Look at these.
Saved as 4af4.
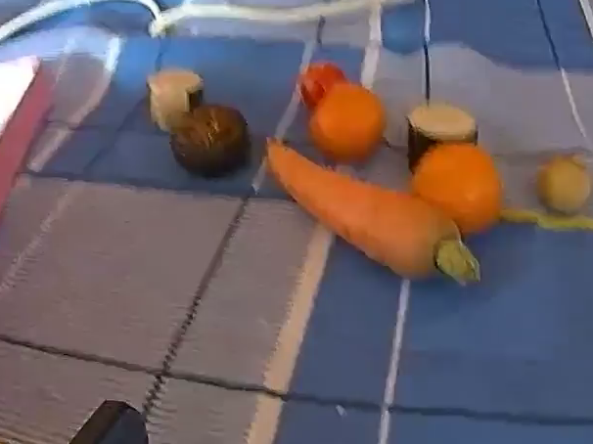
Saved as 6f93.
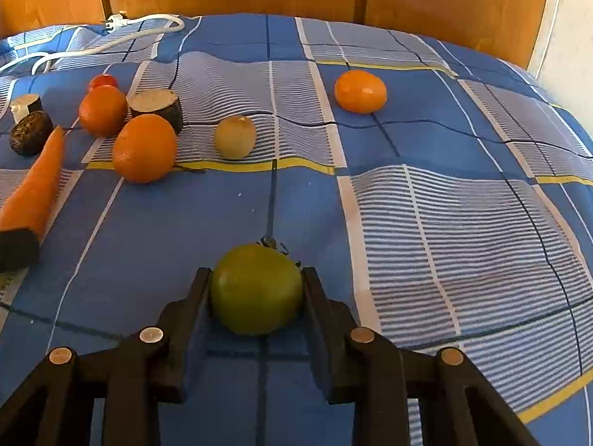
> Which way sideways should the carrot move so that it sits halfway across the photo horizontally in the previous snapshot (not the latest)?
left
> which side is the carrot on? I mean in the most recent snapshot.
left
